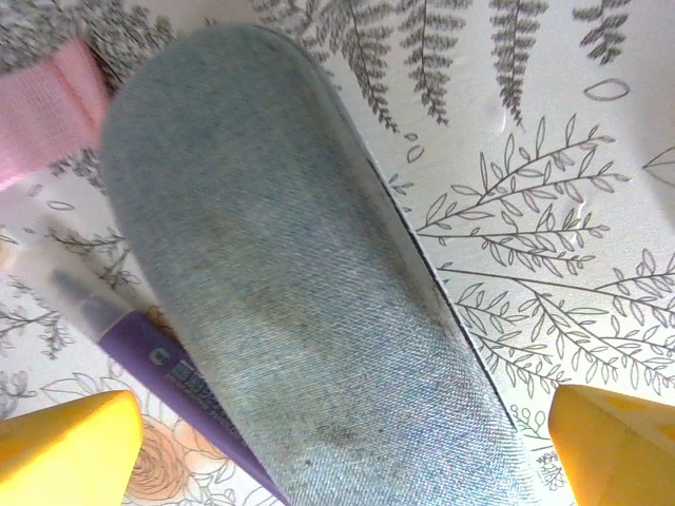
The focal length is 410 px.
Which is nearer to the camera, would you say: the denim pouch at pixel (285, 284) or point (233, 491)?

The denim pouch at pixel (285, 284).

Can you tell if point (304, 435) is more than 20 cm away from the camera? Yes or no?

No.

